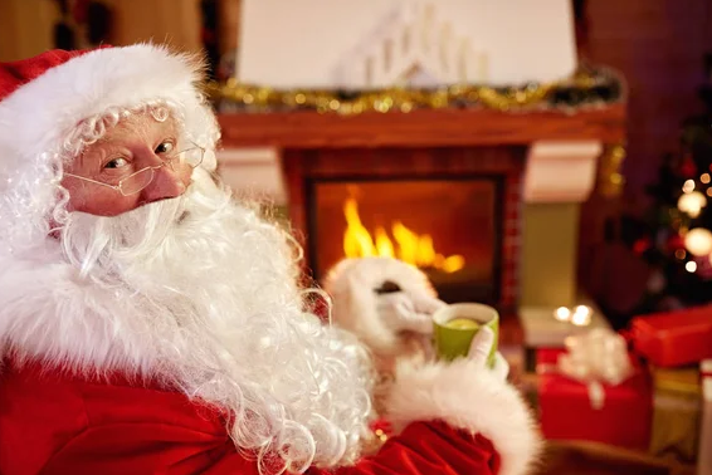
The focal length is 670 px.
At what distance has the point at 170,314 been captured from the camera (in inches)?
33.8

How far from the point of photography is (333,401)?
40.6 inches

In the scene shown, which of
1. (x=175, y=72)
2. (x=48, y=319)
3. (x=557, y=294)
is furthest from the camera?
(x=557, y=294)

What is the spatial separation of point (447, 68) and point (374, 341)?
1.32 meters

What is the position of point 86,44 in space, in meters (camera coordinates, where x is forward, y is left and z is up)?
(2.85, 1.15, 0.82)

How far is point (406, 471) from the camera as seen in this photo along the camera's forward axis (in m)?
0.95

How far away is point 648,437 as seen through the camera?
1.92m

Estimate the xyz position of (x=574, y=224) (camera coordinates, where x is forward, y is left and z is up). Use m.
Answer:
(2.49, -0.81, 0.05)

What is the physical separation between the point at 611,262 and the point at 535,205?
0.73 m

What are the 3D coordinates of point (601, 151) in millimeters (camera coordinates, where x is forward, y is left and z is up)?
(2329, -851, 298)

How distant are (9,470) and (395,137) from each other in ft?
5.67

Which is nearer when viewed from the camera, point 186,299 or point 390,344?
point 186,299

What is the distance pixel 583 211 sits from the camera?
2.91m

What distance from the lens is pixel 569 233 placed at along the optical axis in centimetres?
250

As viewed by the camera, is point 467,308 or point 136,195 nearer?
point 136,195

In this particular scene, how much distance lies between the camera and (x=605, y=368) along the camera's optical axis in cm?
196

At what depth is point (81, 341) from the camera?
2.56ft

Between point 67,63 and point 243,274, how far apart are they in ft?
1.25

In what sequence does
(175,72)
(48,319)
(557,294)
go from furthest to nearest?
(557,294)
(175,72)
(48,319)

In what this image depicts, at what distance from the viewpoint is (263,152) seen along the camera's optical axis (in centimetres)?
234

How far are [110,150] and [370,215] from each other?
1.81 meters

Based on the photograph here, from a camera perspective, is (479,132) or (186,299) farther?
(479,132)

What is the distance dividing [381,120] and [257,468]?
1.58 meters
